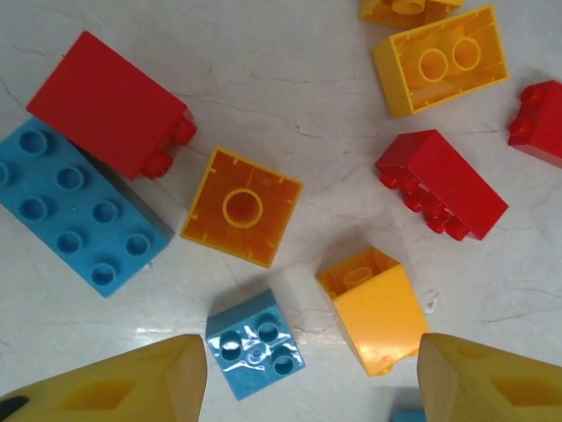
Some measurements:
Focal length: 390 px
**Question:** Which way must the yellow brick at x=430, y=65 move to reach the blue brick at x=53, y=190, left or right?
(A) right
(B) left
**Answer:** (B) left

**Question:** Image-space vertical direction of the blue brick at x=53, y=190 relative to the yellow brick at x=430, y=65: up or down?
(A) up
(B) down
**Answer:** (B) down

